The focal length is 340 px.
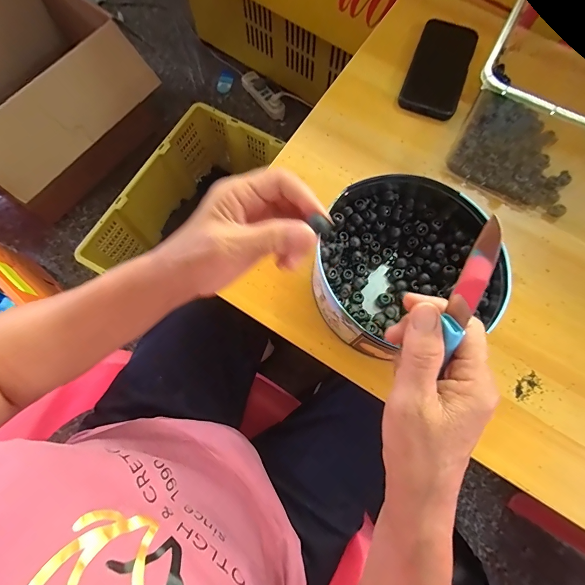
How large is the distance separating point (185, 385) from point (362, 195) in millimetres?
334

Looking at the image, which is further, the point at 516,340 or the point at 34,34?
the point at 34,34

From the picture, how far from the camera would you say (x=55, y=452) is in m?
0.211

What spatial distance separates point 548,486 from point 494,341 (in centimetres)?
15.3

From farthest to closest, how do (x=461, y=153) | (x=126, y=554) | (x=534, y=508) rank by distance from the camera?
(x=534, y=508) > (x=461, y=153) > (x=126, y=554)

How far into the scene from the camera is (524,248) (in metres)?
0.420

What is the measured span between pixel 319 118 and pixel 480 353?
1.250ft

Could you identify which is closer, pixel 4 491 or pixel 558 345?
pixel 4 491

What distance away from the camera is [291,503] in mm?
440

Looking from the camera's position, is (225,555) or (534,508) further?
(534,508)

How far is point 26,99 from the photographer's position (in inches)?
28.82

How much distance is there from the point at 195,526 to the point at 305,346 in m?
0.197

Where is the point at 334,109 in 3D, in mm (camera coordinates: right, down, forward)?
(57, -251, 464)

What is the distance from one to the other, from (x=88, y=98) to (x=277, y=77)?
0.555 m

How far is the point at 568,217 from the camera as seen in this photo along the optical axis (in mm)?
432

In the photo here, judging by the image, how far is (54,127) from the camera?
31.08 inches

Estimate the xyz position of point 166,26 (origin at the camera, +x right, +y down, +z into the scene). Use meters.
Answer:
(-0.433, -0.916, 1.170)

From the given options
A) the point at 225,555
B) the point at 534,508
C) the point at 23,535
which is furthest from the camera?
the point at 534,508

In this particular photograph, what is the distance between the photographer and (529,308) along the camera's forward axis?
0.399 meters

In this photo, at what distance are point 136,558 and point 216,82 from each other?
129.3cm

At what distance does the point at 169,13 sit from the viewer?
1.170 metres

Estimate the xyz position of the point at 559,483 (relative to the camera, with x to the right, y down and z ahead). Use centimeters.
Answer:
(27.6, 19.8, 35.1)

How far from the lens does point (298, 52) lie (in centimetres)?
95.9
